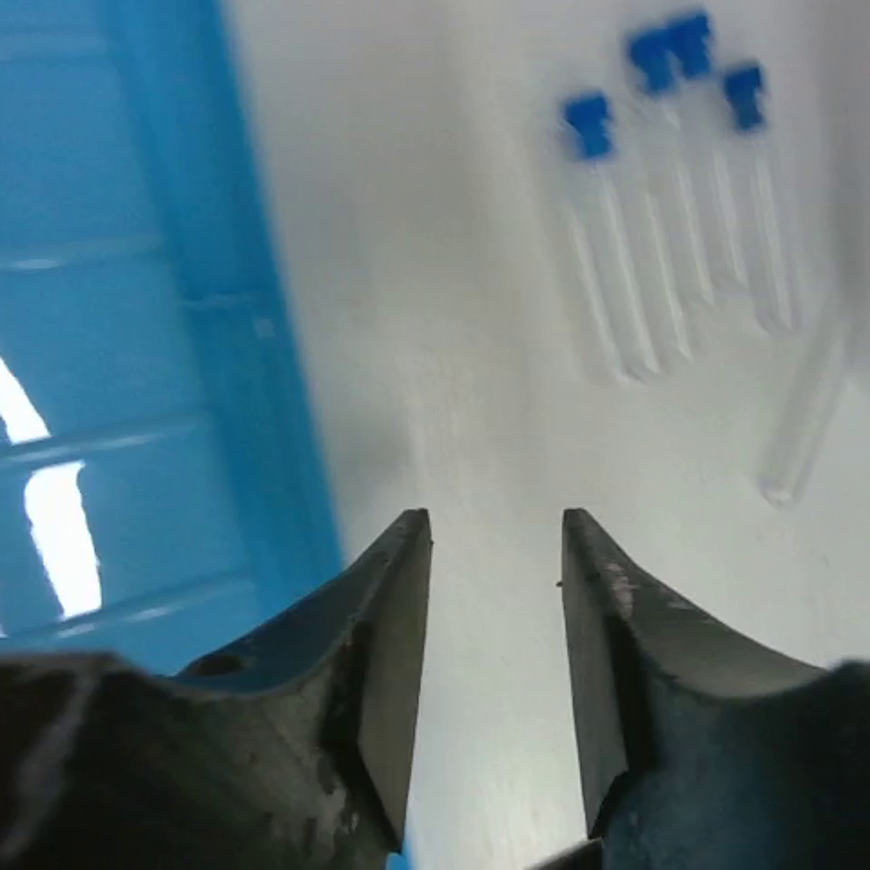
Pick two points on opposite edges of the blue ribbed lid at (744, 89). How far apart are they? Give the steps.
Physical size ≈ 1.9 cm
Edges: (743, 64), (746, 131)
Size in the image = √((746 - 743)² + (131 - 64)²) = 67 px
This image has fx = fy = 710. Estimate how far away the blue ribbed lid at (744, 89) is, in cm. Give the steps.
Depth = focal length × physical size / size in the image = 710 × 1.9 / 67 = 20.1 cm
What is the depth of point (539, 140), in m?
0.199
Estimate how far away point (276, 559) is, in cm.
18.1
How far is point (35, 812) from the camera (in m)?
0.030
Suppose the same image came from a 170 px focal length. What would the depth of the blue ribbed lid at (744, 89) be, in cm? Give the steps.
Depth = focal length × physical size / size in the image = 170 × 1.9 / 67 = 4.8 cm
